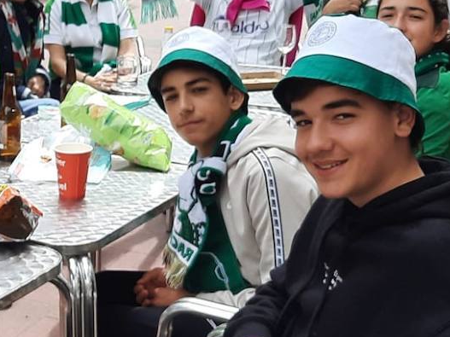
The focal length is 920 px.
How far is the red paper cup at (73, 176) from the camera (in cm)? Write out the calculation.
Opposite edges: (73, 142), (73, 202)
Real size ≈ 18.4 cm
Apparent size = 202 - 142 = 60 px
Distance from the camera = focal length * real size / apparent size = 920 * 18.4 / 60 = 282.1 cm
